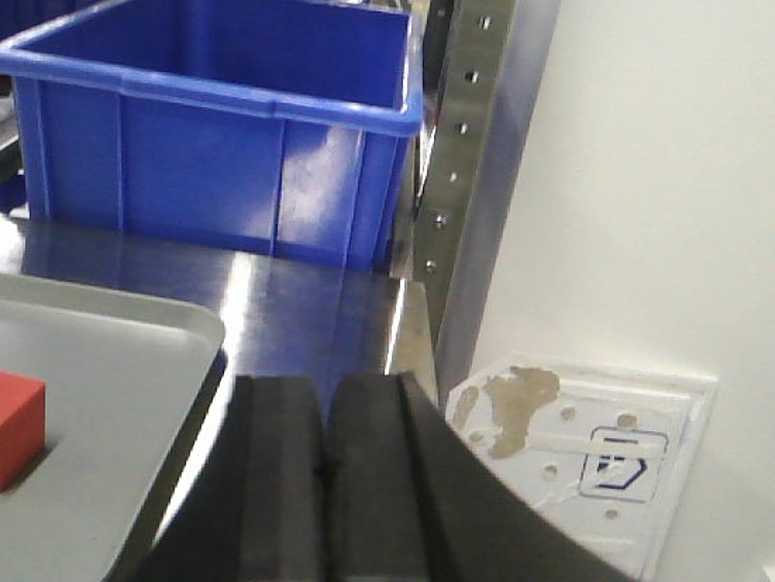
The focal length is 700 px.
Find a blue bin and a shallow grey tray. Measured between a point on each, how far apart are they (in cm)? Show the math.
Blue bin: pixel (203, 113), depth: about 54.9 cm
Shallow grey tray: pixel (121, 360), depth: about 40.7 cm
Gap across the image: about 16.9 cm
Depth gap = 54.9 - 40.7 = 14.2 cm
Distance = sqrt(gap across the image^2 + depth gap^2) = sqrt(16.9^2 + 14.2^2) = 22.1 cm
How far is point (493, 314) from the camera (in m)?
0.80
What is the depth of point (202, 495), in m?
0.09
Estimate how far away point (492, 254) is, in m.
0.79
